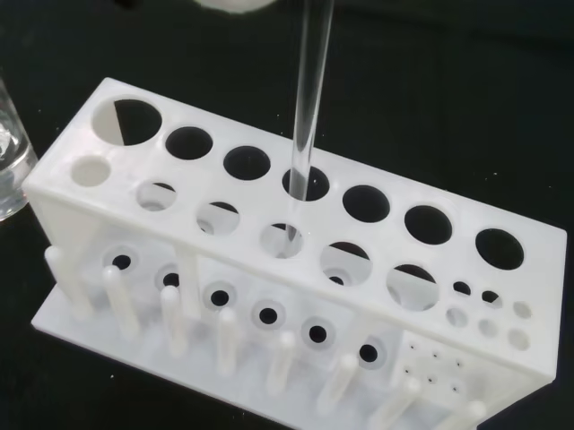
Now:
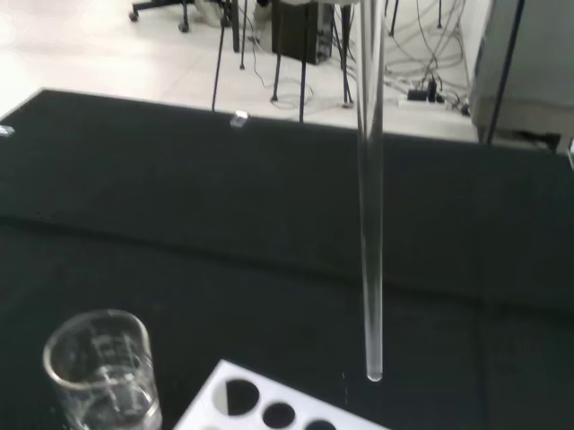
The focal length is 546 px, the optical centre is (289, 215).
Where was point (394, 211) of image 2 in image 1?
out of view
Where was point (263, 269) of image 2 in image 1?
out of view
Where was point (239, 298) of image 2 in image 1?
[140, 25]
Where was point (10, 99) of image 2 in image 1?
out of view
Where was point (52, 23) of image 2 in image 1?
out of view
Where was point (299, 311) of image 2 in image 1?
[220, 41]
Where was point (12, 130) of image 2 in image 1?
out of view
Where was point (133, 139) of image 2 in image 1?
out of view
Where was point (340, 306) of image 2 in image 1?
[273, 35]
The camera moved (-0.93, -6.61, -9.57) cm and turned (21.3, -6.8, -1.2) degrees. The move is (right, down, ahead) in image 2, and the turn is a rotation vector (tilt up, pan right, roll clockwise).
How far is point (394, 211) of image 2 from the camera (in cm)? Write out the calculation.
Same point in image 1: out of view, so can't triangulate
Estimated depth ≈ 67.0 cm
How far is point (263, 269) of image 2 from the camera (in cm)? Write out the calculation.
Same point in image 1: out of view, so can't triangulate
Estimated depth ≈ 58.4 cm
